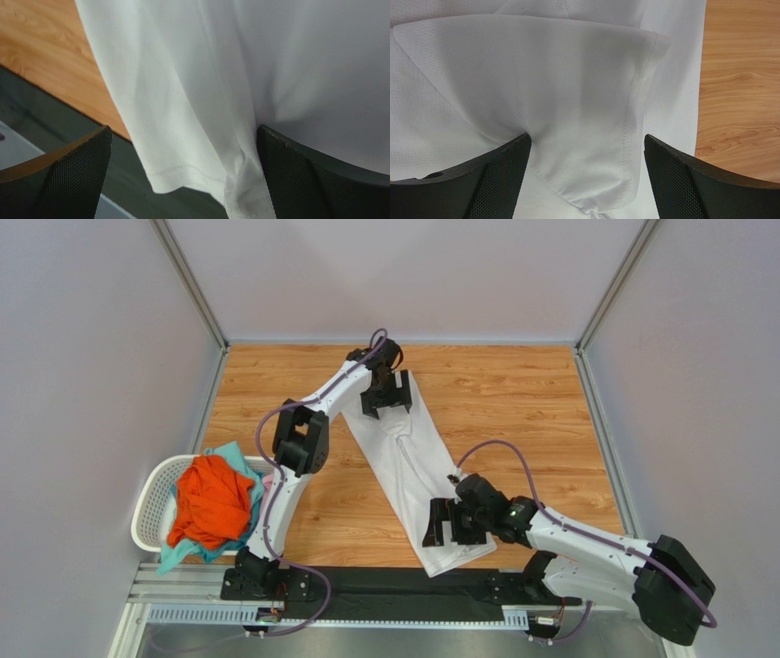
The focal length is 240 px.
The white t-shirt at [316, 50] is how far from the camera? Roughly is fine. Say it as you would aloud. twelve centimetres
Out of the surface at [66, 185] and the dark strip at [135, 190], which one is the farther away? the dark strip at [135, 190]
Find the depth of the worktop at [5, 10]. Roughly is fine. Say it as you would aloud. twenty-four centimetres
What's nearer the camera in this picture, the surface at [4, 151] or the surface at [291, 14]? the surface at [291, 14]
